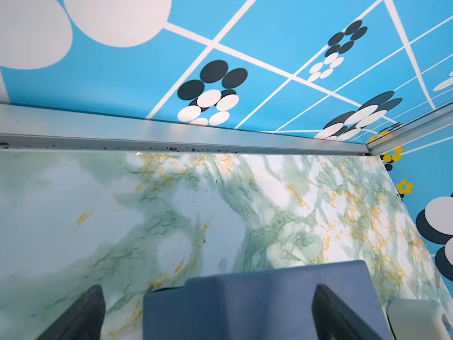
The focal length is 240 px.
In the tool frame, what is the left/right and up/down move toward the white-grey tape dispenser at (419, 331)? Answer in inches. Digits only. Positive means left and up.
-9.7, -8.1
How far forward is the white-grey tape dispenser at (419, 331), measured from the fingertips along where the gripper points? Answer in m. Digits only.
0.102
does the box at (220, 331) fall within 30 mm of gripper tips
Yes
